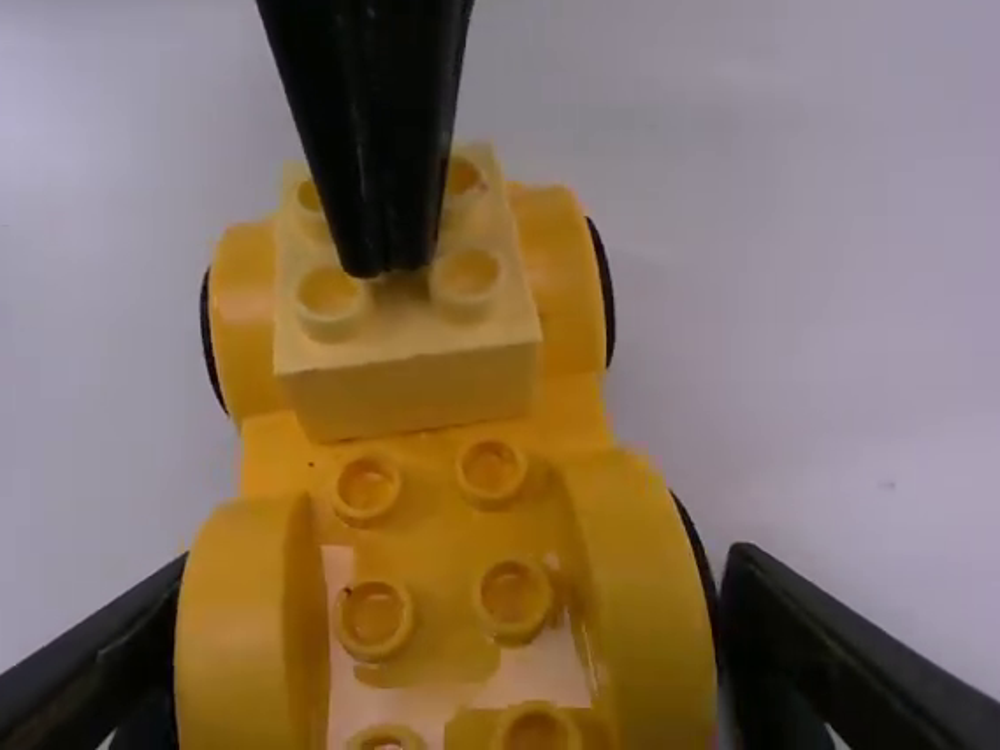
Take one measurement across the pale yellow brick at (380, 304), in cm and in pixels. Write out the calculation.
Physical size ≈ 3.2 cm
Endpoints: (274, 327), (528, 273)
Size in the image = sqrt((528 - 274)^2 + (327 - 273)^2) = 260 px
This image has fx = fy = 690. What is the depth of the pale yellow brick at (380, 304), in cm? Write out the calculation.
Depth = focal length * physical size / size in the image = 690 * 3.2 / 260 = 8.5 cm
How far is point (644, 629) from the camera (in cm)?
7.2
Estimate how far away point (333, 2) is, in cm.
6.3
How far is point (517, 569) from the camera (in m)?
0.080
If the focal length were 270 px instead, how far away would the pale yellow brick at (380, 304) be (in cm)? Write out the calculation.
Depth = focal length * physical size / size in the image = 270 * 3.2 / 260 = 3.3 cm
